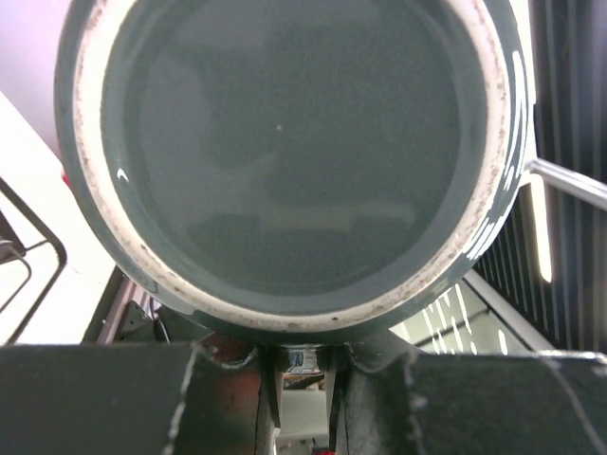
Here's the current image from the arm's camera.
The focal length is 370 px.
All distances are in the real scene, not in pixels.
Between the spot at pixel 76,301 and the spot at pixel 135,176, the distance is 0.556 m.
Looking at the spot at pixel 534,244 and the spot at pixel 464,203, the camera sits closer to the spot at pixel 464,203.
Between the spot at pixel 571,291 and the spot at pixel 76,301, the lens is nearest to the spot at pixel 76,301.
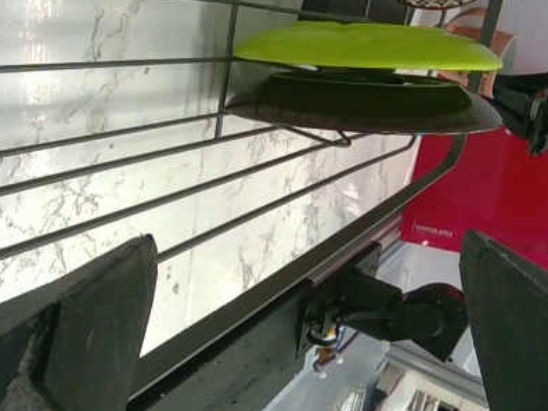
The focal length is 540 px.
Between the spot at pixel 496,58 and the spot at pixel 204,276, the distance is 0.235 m.
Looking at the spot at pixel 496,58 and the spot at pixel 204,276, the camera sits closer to the spot at pixel 496,58.
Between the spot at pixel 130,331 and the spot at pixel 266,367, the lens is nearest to the spot at pixel 130,331.
